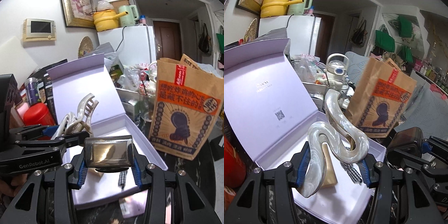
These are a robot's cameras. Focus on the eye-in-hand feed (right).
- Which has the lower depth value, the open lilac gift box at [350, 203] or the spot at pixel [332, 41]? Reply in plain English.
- Of the open lilac gift box at [350, 203] and the spot at pixel [332, 41], the camera is closer to the open lilac gift box at [350, 203].
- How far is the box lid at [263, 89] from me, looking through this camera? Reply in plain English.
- The estimated depth of the box lid at [263, 89] from the camera is 19.9 cm.
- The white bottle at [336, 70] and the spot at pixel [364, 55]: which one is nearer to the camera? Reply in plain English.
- Of the spot at pixel [364, 55] and the white bottle at [336, 70], the one nearer the lens is the white bottle at [336, 70].
